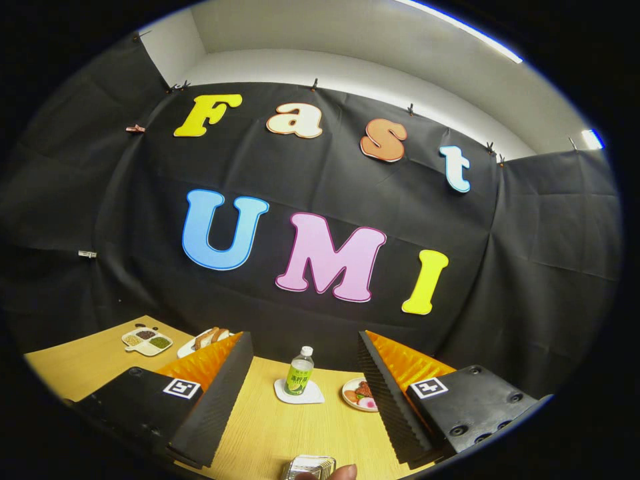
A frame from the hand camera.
the point at x=167, y=124 vs the white coaster at x=305, y=397 nearer: white coaster at x=305, y=397
the point at x=167, y=124 to the white coaster at x=305, y=397 dist (mm): 1452
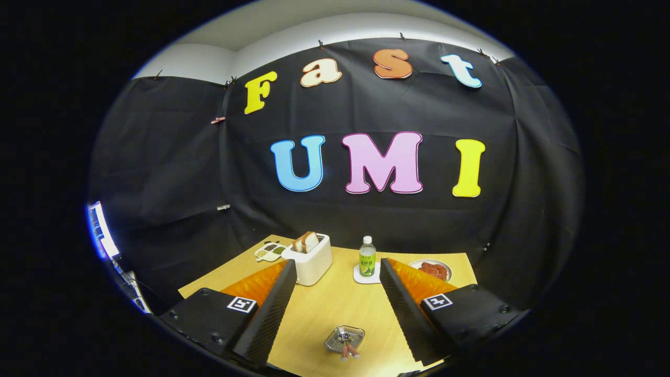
the white toaster at x=313, y=258 vs the white divided dish at x=269, y=252 nearer: white toaster
the white toaster at x=313, y=258 to the white divided dish at x=269, y=252 dist (mm): 400
